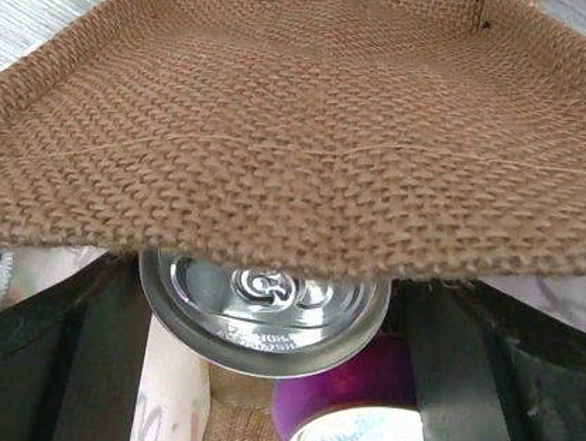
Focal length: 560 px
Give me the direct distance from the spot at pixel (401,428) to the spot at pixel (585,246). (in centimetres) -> 8.3
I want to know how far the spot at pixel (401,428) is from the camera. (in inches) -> 5.4
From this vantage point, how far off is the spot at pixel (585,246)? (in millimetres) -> 70
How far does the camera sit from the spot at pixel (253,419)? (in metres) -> 0.281
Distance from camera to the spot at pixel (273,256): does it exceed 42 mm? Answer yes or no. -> Yes
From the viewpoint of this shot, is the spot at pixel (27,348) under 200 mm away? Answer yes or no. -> Yes
